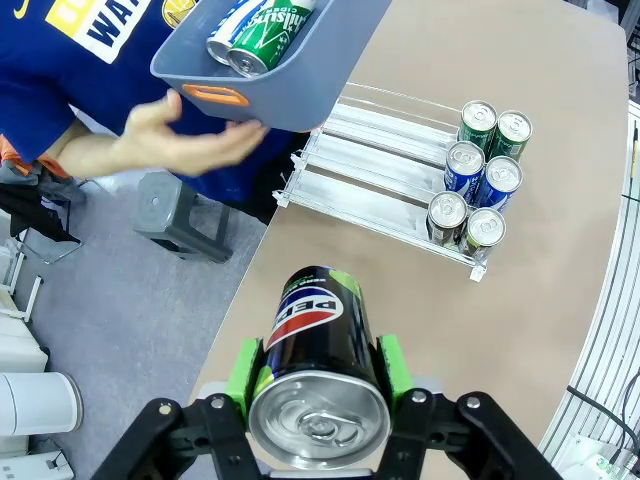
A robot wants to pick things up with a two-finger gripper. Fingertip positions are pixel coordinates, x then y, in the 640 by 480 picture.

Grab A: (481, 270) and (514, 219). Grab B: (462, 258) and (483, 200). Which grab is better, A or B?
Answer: B

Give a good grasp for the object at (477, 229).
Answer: [[417, 222], [470, 201]]

